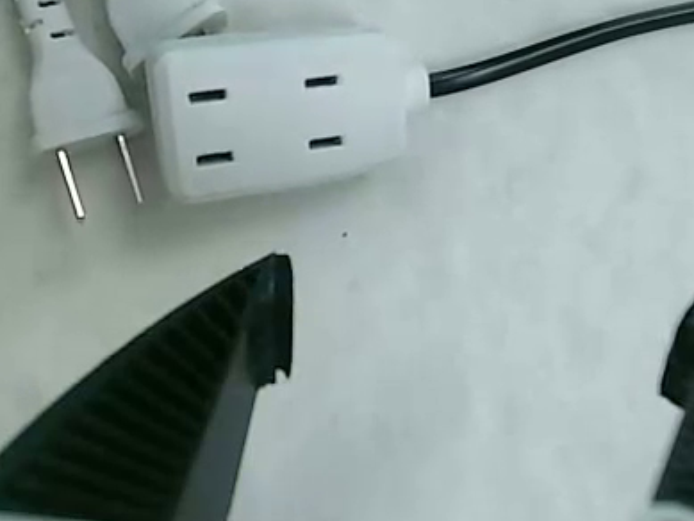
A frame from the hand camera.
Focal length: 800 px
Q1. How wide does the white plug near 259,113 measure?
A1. 0.030 m, roughly.

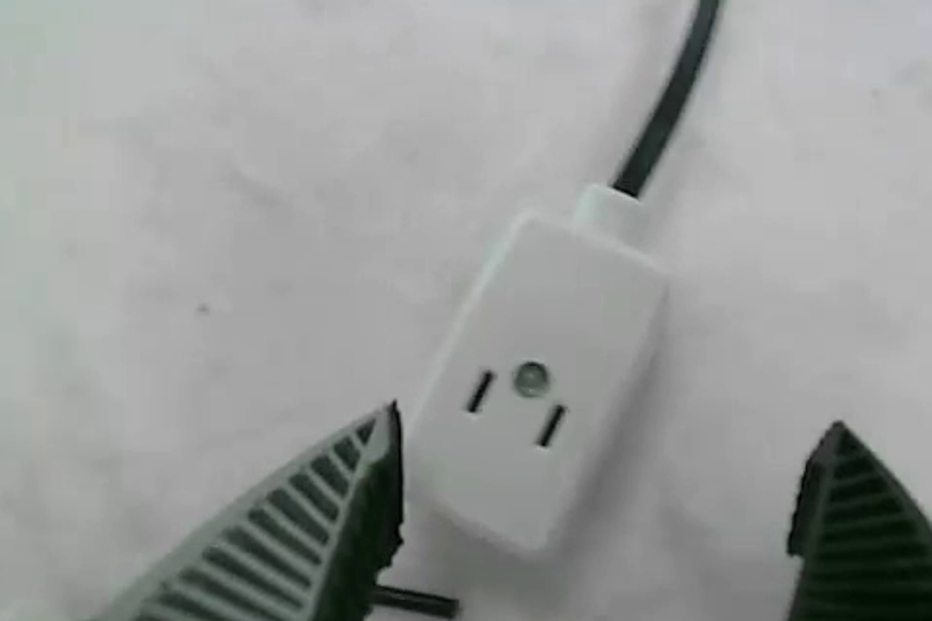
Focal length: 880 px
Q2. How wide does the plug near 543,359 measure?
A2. 0.029 m, roughly.

